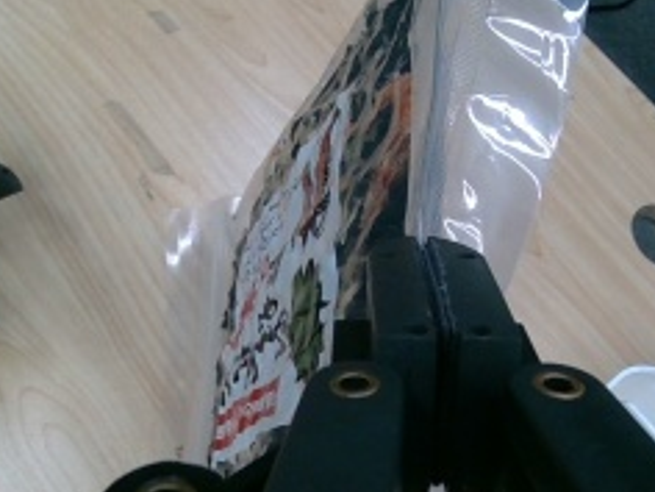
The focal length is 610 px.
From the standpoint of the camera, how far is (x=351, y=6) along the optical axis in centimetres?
43.8

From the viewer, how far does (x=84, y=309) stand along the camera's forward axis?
12.77 inches

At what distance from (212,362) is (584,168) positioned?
0.282m

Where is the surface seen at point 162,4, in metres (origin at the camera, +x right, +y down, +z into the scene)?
(-0.109, -0.160, 0.413)

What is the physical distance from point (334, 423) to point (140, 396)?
0.269 meters

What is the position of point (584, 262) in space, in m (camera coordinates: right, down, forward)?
(0.167, 0.011, 0.381)

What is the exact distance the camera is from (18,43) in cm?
38.4

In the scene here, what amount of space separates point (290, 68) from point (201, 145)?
84mm

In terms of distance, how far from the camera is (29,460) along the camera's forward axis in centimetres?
29.1

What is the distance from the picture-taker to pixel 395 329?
0.081m

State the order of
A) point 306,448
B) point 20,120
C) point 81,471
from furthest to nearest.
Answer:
point 20,120 > point 81,471 > point 306,448

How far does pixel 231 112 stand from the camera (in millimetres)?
387

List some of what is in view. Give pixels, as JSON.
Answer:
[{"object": "bag", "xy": [337, 243]}]

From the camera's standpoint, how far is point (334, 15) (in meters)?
0.433

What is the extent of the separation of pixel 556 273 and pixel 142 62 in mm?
294

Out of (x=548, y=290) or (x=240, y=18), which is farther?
(x=240, y=18)

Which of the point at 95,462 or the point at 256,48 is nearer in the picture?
the point at 95,462

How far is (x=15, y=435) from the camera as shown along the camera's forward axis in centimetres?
29.5
